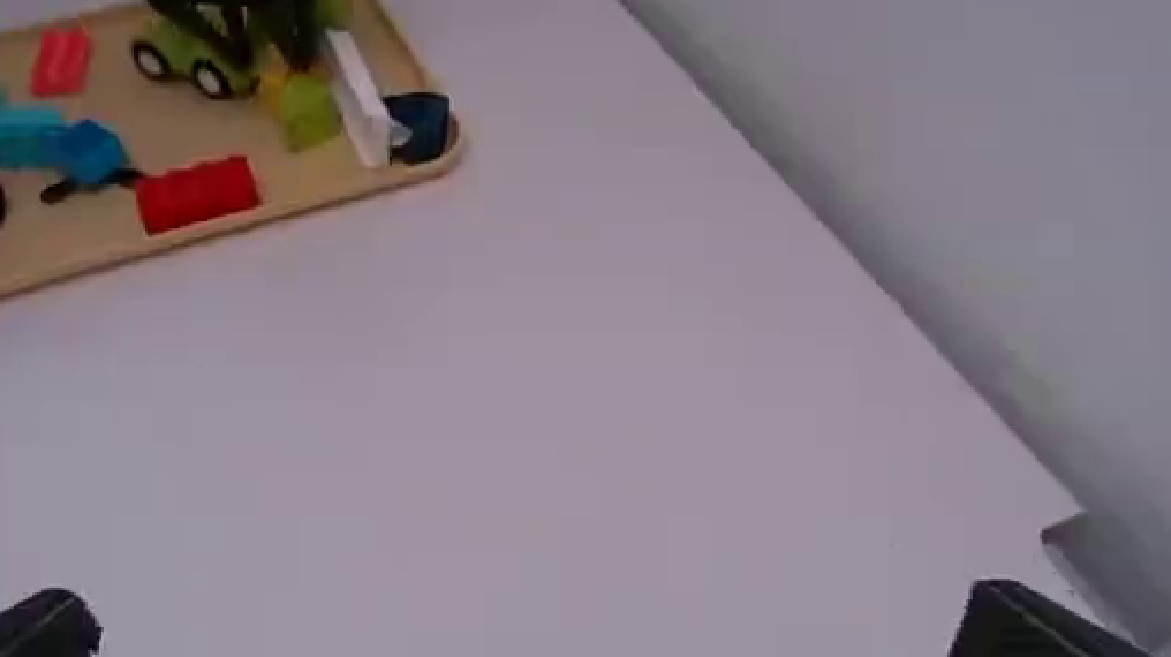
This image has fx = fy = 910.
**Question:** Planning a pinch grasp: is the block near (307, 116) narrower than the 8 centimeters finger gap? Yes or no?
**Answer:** yes

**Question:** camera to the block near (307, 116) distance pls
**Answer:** 549 millimeters

